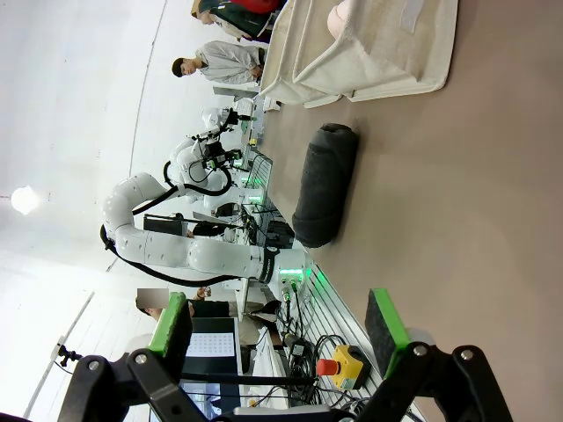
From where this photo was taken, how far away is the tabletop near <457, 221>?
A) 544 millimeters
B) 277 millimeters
B
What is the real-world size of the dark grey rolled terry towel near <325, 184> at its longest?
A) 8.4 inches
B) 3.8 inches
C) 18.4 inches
A
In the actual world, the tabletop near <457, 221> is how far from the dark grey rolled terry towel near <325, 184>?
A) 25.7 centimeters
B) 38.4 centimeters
A
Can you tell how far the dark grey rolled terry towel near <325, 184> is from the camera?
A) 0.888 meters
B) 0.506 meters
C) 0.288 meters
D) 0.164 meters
B
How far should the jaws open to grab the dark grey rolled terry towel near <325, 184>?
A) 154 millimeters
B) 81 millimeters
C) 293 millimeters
B
